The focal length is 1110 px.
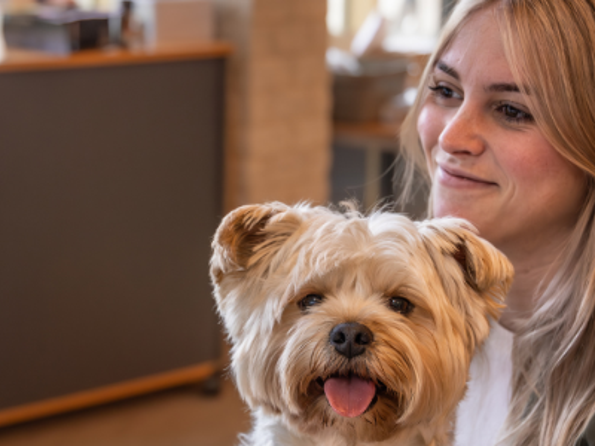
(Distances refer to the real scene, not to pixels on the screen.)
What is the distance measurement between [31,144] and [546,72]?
2075mm

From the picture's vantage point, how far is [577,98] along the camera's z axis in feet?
3.48

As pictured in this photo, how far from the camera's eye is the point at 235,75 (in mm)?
3239

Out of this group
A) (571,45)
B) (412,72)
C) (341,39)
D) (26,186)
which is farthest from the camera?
(341,39)

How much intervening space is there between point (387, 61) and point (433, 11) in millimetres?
2763

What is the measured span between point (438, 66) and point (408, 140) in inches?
9.2

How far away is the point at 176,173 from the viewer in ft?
10.5

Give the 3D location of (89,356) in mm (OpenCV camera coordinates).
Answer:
(-608, 390, 3215)

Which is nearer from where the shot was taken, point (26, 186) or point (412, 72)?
point (26, 186)

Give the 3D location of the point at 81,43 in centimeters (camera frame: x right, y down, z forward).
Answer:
(-59, -49, 298)

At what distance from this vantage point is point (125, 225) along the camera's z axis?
3.15 m

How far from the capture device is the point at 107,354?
10.7 feet

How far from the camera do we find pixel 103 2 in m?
4.25

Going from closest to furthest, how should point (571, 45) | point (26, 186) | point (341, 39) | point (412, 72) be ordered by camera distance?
point (571, 45) → point (26, 186) → point (412, 72) → point (341, 39)

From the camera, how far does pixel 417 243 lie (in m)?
0.93

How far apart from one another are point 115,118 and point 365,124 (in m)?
1.25

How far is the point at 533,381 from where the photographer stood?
116 cm

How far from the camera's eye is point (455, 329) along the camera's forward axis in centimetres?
95

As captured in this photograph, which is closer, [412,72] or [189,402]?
[189,402]

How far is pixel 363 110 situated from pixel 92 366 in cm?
143

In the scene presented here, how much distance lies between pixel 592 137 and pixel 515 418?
312mm

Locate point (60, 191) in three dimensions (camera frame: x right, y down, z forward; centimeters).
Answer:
(-65, -9, 300)
